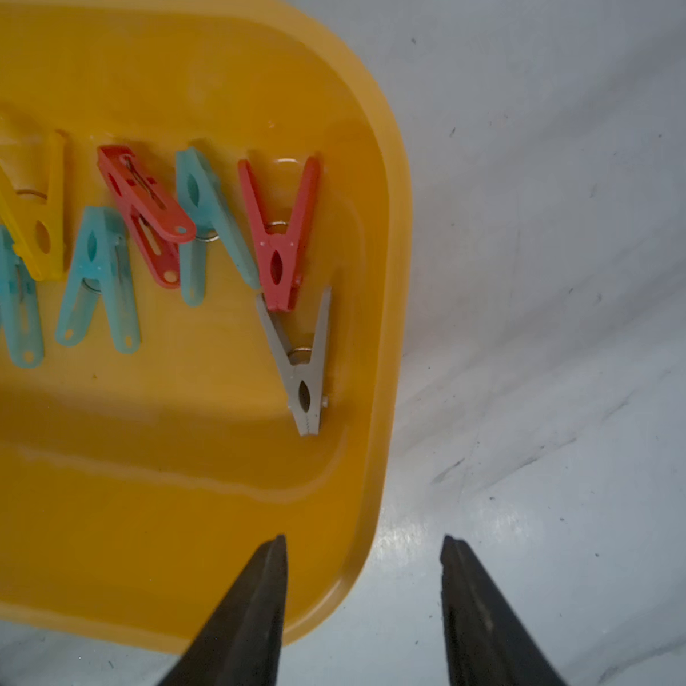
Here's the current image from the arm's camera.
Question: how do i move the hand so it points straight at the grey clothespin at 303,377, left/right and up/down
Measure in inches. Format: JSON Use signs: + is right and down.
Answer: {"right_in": -1.0, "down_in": -0.3}

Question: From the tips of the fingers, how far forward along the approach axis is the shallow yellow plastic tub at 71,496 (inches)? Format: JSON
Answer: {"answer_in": 2.1}

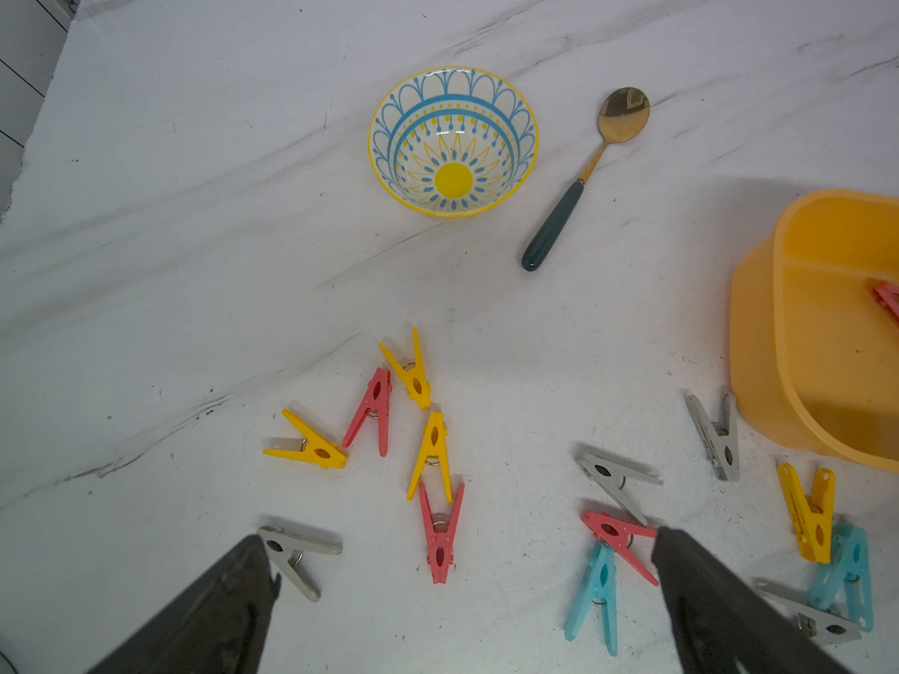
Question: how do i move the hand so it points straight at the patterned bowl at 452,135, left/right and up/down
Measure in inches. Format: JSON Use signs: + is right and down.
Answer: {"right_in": 0.1, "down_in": -2.8}

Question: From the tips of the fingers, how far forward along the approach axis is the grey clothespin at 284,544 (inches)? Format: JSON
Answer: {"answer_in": 3.9}

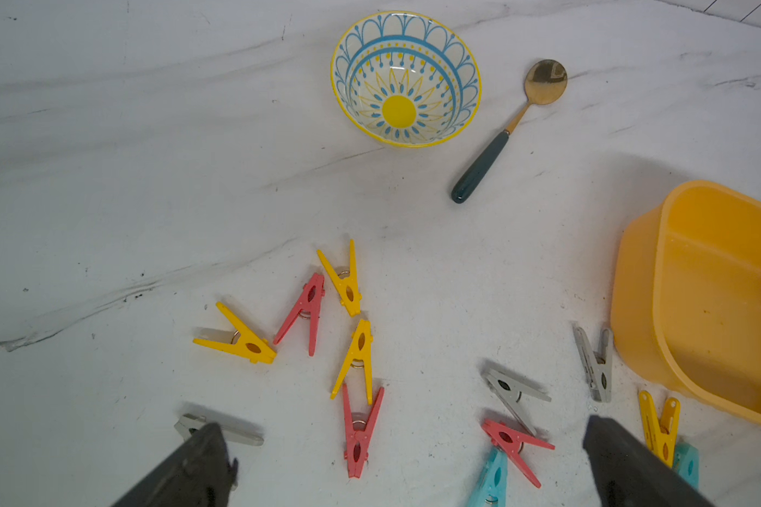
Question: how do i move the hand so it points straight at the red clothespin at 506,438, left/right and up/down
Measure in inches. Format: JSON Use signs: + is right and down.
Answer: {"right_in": 3.3, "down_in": 6.6}

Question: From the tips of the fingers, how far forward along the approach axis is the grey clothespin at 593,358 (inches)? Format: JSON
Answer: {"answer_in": 6.3}

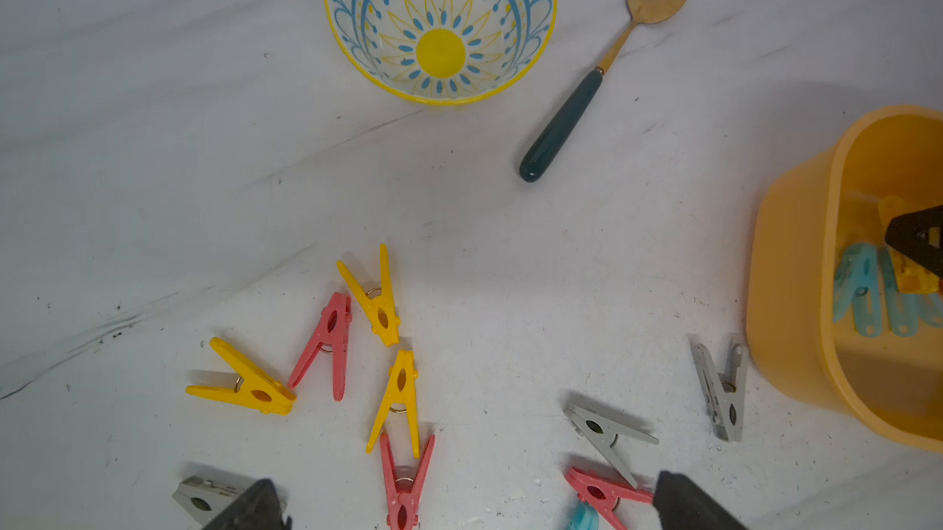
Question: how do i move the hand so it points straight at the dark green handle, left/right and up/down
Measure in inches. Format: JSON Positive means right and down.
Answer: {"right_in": 2.2, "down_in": -1.8}

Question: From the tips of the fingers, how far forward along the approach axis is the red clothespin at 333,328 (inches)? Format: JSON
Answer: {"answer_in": 4.5}

